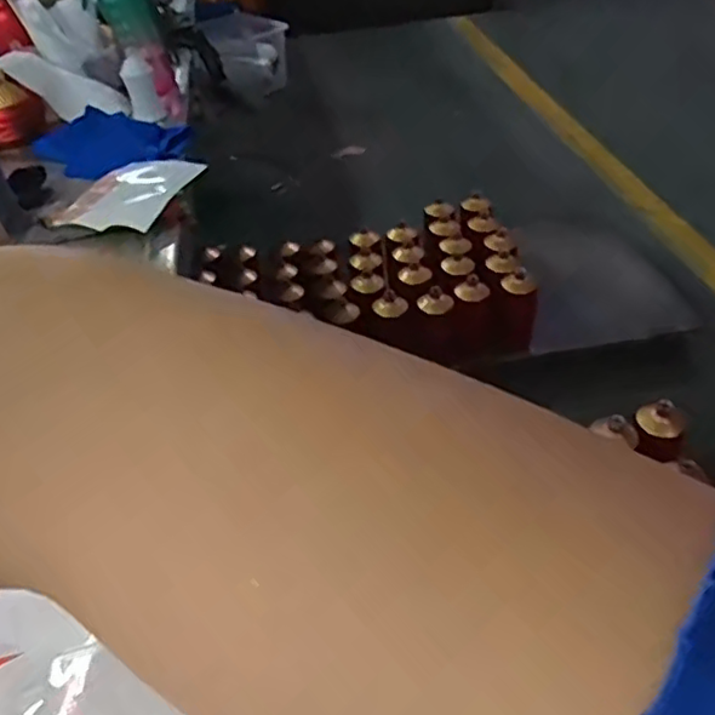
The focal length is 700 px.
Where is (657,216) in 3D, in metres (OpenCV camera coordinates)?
(1.044, -0.492, 2.452)

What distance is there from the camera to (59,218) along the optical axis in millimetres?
968

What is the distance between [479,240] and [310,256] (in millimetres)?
417

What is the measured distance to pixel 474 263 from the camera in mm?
1665

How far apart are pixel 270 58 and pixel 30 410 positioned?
250.2cm

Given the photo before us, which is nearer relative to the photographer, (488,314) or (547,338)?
(488,314)

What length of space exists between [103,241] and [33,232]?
0.371 ft

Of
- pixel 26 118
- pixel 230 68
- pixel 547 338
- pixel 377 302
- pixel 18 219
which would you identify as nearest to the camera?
pixel 18 219

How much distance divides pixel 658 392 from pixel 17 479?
66.22 inches

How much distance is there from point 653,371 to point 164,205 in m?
1.188

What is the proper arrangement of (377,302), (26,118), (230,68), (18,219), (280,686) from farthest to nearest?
(230,68)
(377,302)
(26,118)
(18,219)
(280,686)

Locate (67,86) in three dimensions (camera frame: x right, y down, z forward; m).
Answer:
(-0.538, -0.502, 1.305)

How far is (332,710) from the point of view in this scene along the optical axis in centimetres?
11.5

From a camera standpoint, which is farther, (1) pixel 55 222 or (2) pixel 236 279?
(2) pixel 236 279

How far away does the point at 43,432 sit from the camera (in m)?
0.129

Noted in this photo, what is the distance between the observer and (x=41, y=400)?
13.1 cm

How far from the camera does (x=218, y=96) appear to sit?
2.482m

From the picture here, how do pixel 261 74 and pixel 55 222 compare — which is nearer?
pixel 55 222

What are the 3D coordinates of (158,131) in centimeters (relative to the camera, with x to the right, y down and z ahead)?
(-32.8, -37.1, 115.7)

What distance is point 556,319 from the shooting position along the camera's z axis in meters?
1.821

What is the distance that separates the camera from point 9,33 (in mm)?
1363

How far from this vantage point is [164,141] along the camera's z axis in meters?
1.139

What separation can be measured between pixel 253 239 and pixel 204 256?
1158 millimetres
